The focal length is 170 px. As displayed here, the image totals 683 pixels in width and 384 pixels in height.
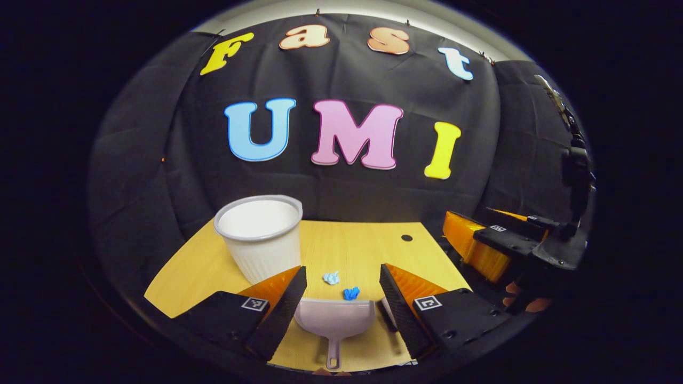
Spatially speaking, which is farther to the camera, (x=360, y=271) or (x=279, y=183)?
(x=279, y=183)

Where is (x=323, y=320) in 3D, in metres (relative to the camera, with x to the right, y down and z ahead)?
(-0.039, 0.337, 0.295)

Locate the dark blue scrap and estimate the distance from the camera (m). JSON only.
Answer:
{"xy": [351, 293], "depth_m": 0.378}

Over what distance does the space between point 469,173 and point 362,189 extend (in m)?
0.547

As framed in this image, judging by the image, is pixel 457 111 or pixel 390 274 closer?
pixel 390 274

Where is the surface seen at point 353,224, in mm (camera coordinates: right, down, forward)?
(60, 154, 758)

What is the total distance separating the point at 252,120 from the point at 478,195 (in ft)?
3.792

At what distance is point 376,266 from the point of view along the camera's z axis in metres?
0.504

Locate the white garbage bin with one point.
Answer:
(261, 234)

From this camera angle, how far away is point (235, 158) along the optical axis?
0.633 meters

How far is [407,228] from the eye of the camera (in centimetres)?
74.0

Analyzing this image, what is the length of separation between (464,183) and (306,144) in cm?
75.6

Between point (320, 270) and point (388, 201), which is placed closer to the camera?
point (320, 270)

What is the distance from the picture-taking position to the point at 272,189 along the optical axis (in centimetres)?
69.1

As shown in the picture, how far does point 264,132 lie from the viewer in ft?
1.941

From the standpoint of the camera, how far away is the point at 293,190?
69.3 cm

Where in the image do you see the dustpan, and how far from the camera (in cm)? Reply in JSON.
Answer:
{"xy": [335, 318], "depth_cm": 30.4}

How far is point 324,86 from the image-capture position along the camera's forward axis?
0.527 m

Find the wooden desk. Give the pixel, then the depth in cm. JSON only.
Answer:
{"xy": [363, 248], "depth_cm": 59.7}

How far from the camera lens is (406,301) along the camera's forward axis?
7.8cm

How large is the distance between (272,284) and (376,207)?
25.82 inches

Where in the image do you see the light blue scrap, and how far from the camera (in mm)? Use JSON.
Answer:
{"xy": [331, 277], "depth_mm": 440}
